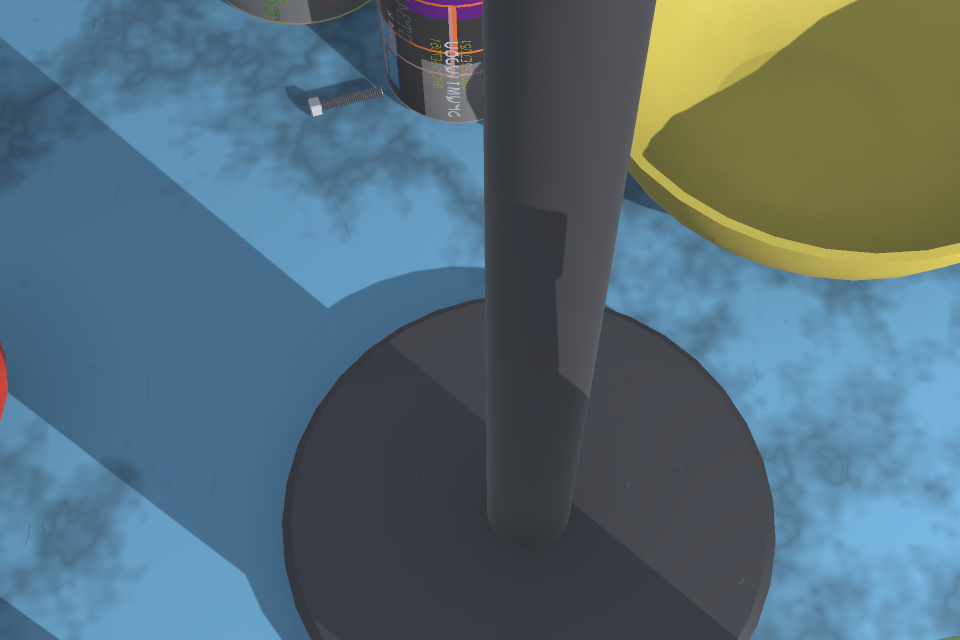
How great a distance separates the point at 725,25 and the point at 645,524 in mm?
189

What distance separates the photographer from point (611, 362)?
1.317 ft

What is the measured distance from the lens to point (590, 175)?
7.97 inches

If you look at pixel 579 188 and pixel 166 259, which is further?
pixel 166 259

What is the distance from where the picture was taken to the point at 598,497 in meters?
0.382

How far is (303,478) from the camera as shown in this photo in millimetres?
385

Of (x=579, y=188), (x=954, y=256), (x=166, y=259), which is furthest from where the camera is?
(x=166, y=259)

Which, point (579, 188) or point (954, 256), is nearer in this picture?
point (579, 188)

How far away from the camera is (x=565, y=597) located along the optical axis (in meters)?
0.369

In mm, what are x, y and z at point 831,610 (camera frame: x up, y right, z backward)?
(-84, 101, -381)

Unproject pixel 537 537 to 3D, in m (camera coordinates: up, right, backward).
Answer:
(-0.060, 0.016, -0.366)

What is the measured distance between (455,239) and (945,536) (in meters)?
0.178

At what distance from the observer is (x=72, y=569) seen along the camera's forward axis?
0.388 m

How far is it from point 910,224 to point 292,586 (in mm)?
226

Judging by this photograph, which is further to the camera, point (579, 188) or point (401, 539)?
point (401, 539)

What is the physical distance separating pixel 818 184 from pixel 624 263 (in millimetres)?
71

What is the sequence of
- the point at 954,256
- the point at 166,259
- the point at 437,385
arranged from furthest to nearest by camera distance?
the point at 166,259, the point at 437,385, the point at 954,256

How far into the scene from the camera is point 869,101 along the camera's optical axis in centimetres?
45.6

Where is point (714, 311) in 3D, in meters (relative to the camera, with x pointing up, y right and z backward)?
(0.003, 0.075, -0.425)

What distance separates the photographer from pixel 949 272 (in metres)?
0.430

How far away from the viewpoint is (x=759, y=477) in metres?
0.385

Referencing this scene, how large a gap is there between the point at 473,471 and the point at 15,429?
0.144 meters

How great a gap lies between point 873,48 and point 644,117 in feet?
0.299
